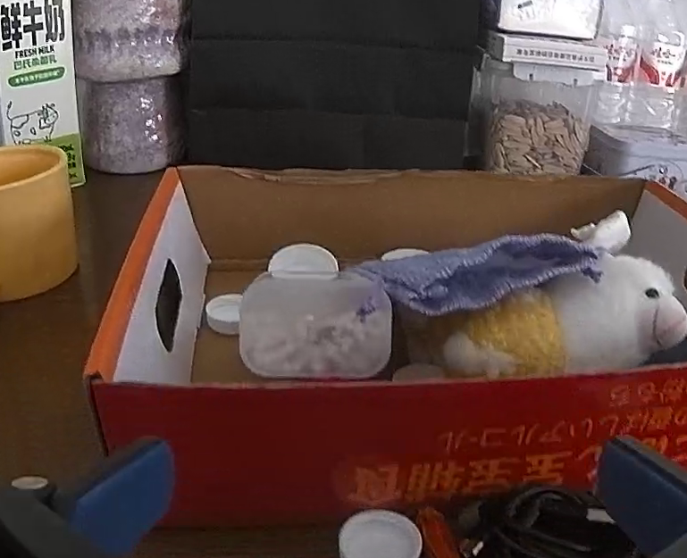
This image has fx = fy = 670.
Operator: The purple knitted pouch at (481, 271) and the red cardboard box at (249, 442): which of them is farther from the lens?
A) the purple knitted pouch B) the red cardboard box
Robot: A
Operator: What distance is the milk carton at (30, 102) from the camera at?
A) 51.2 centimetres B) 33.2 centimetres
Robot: A
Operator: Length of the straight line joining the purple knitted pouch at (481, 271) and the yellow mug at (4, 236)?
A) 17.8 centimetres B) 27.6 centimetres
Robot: B
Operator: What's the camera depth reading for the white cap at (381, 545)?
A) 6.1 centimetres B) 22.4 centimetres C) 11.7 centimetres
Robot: B
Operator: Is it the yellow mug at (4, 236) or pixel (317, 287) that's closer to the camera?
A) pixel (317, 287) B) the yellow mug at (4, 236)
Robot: A
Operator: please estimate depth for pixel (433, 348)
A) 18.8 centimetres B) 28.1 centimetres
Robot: B
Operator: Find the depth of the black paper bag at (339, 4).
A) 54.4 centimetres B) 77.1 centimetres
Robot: A
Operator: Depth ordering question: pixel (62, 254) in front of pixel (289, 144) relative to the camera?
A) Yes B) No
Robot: A
